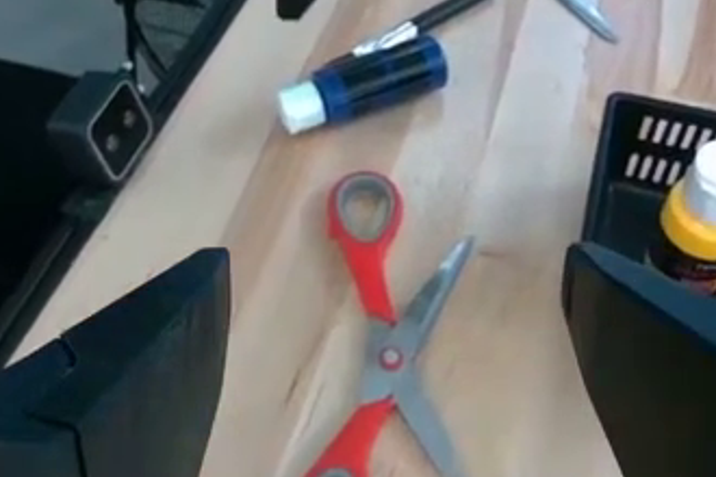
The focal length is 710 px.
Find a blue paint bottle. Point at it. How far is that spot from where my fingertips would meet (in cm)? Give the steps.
Where the fingertips would meet: pixel (414, 287), depth ~ 10.9 cm
Blue paint bottle: pixel (363, 83), depth ~ 39.7 cm
Forward = object depth - fingertip depth = 39.7 - 10.9 = 28.8 cm
Right of the fingertips ~ -0.1 cm
Down from the fingertips ~ -6.5 cm
Total distance = sqrt(forward**2 + right**2 + down**2) = sqrt(28.8**2 + (-0.1)**2 + (-6.5)**2) = 29.5 cm
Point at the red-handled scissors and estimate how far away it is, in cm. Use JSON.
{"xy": [363, 233], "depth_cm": 36.5}
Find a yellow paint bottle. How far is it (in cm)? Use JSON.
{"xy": [710, 213], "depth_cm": 26.0}
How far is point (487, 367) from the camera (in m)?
0.318
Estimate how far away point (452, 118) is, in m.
0.414
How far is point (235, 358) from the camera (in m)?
0.325
